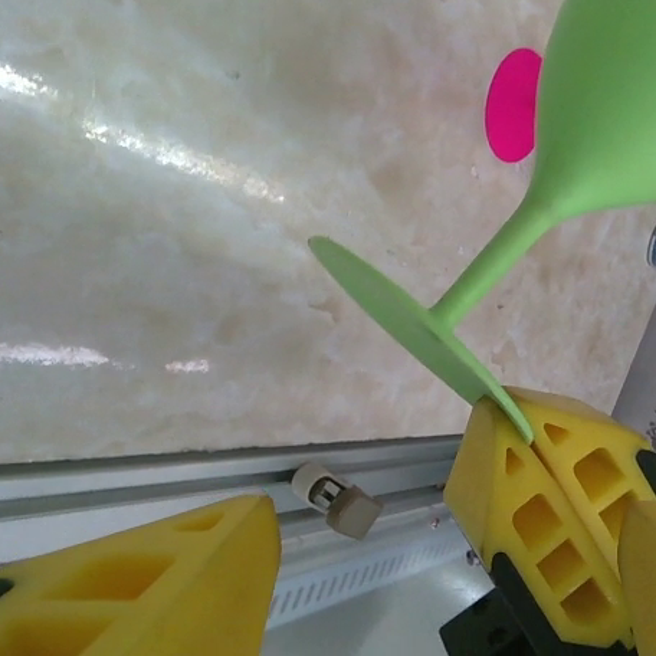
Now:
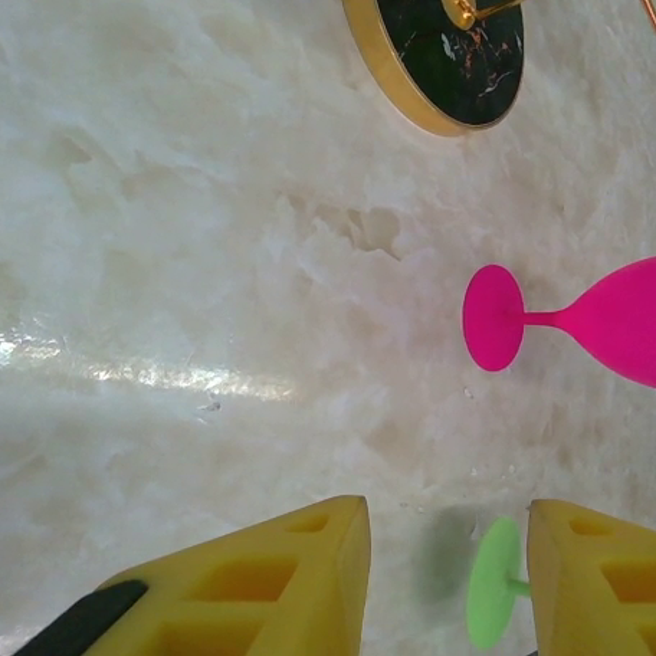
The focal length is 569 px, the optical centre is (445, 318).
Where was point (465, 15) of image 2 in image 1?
out of view
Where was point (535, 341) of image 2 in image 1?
hidden
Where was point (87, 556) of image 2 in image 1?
[95, 169]
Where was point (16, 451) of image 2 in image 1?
[36, 31]
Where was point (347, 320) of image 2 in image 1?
[378, 42]
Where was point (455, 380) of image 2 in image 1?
[465, 153]
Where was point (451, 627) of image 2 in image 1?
[406, 381]
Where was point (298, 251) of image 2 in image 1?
out of view
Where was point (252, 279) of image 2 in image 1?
out of view
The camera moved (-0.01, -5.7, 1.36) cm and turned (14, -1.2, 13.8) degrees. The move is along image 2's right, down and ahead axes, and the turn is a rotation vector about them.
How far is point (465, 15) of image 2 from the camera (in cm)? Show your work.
Same point in image 1: out of view, so can't triangulate
Estimated depth ≈ 34.1 cm
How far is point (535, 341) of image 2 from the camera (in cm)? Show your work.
Same point in image 1: hidden, so can't triangulate
Estimated depth ≈ 44.8 cm
